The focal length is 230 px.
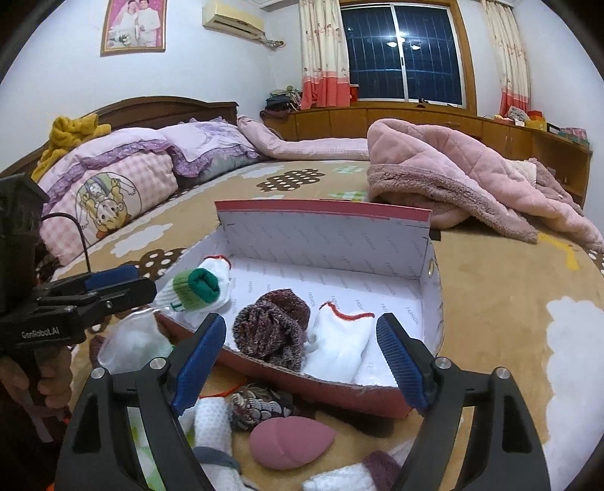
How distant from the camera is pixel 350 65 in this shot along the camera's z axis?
206.5cm

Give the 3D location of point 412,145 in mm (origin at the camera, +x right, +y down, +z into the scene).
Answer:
(212, -209, 375)

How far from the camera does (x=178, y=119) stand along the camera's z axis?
1356 millimetres

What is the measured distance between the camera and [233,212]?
0.30 meters

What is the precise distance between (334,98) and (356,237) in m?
2.39

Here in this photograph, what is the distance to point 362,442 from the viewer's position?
0.381ft

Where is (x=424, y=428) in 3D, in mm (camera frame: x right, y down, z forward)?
(35, 50, 46)

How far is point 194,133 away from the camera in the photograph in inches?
36.84

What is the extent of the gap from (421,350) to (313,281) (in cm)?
19.7

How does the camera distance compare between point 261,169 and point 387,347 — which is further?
point 261,169

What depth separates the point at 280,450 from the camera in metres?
0.10

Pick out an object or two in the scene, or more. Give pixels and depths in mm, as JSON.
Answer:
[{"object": "pink egg-shaped sponge", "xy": [291, 442], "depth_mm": 102}, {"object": "patterned sock roll", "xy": [257, 406], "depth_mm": 125}, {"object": "white-and-green rolled sock", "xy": [196, 289], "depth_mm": 208}, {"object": "maroon knitted sock roll", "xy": [274, 327], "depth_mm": 150}, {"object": "red-rimmed cardboard box", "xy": [325, 206], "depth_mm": 244}, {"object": "pink fleece coat", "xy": [453, 170], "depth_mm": 327}]

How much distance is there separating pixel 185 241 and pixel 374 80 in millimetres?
2804

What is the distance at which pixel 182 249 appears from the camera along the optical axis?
41.7cm

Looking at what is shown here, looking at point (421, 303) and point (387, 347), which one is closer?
point (387, 347)

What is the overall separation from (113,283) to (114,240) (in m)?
0.55

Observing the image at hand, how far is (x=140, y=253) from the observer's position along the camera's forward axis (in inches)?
17.01

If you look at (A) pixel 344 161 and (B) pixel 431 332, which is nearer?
(B) pixel 431 332
